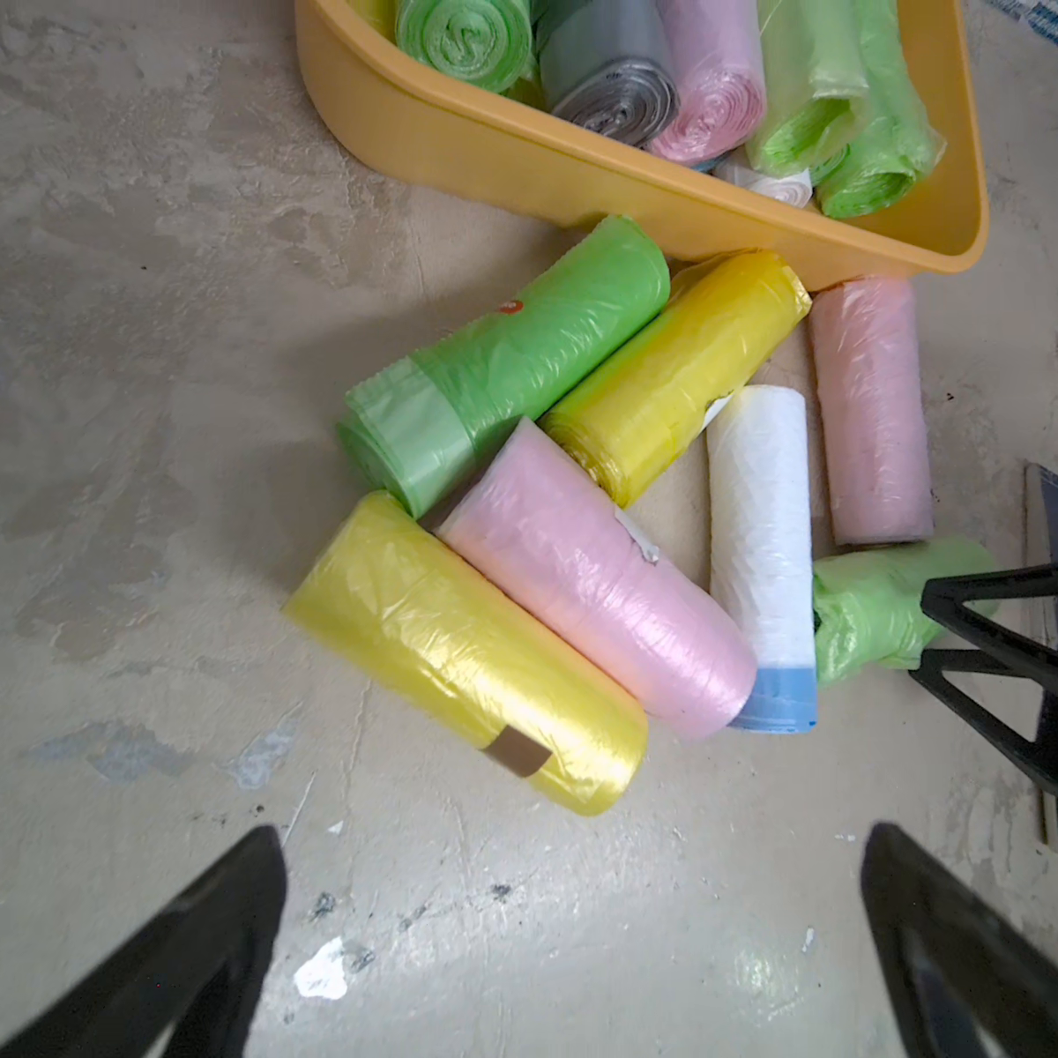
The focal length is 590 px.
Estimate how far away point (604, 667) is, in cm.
22.2
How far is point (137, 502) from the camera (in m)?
0.186
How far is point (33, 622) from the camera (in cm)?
17.0
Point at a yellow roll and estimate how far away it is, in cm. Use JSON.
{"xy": [390, 600], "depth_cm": 17.8}
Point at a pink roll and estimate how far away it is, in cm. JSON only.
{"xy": [537, 531], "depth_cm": 19.9}
